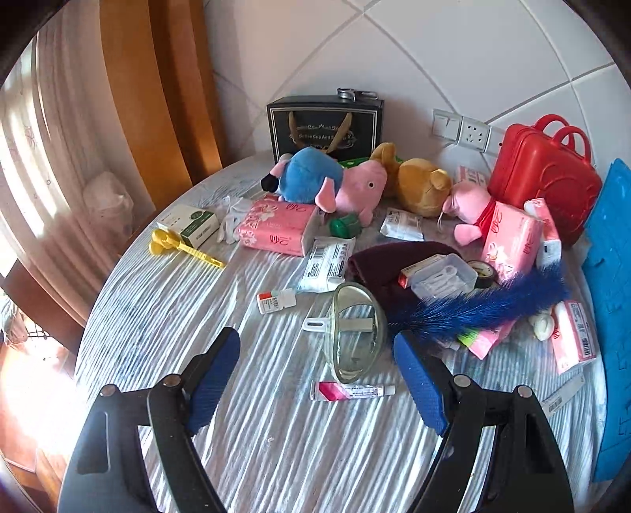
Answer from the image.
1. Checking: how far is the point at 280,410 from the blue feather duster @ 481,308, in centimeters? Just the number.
26.0
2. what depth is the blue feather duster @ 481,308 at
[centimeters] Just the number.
23.2
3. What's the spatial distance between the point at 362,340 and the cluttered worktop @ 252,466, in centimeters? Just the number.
20.2
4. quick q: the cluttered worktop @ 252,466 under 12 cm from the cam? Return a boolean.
false
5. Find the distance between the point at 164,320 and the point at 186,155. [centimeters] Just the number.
56.5
